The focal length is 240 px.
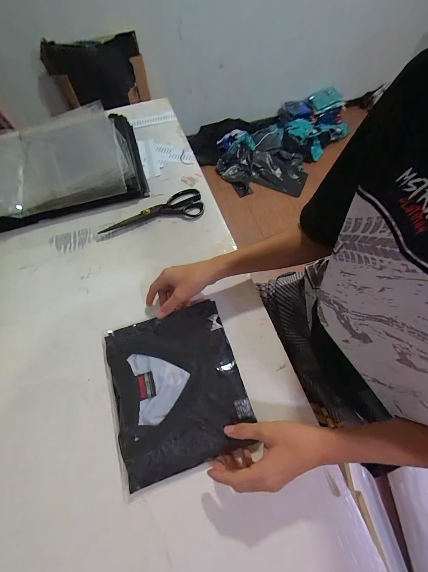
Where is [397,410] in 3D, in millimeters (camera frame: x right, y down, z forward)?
(247, 168, 327)

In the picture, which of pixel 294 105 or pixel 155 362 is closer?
pixel 155 362

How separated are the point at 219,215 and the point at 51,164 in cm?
43.1

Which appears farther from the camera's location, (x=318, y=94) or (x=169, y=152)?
(x=318, y=94)

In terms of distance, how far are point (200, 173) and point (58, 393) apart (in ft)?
1.831

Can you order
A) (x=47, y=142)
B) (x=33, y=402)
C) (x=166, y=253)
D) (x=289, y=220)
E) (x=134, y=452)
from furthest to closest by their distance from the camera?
(x=289, y=220)
(x=47, y=142)
(x=166, y=253)
(x=33, y=402)
(x=134, y=452)

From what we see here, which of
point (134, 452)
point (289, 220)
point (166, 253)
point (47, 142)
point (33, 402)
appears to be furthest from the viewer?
point (289, 220)

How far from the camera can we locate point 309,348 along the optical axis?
467mm

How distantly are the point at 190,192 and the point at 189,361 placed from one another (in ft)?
1.278

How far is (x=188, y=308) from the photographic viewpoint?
0.454 metres

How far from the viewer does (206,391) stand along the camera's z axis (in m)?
0.400

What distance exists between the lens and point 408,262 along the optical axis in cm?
23.9

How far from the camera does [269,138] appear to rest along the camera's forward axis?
1716mm

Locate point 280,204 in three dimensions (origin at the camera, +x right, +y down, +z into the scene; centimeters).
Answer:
(45.8, -55.4, 166.6)

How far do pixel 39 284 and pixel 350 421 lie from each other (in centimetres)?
63.7

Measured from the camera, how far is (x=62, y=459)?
38.2 centimetres

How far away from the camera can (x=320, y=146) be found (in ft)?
5.667

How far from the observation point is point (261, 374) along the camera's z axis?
16.28 inches

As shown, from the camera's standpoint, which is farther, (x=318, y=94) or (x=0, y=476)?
(x=318, y=94)

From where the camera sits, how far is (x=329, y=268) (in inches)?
14.50

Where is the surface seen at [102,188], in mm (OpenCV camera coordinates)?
(-255, -222, 556)

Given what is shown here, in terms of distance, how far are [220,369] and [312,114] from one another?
198.5 cm

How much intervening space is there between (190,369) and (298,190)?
5.403ft
